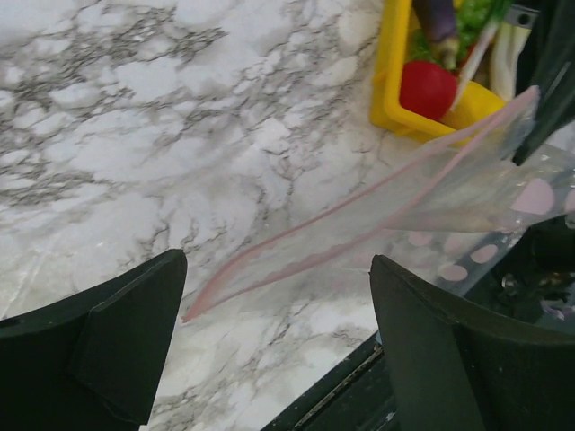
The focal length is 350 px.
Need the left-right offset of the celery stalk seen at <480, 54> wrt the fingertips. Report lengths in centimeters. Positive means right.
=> +24.3
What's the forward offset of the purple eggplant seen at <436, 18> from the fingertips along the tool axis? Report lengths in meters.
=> 0.361
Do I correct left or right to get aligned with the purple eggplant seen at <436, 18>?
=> right
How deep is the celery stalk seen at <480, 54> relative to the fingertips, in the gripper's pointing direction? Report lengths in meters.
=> 0.354
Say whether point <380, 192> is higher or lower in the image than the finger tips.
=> higher
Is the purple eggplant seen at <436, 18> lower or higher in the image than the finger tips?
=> higher
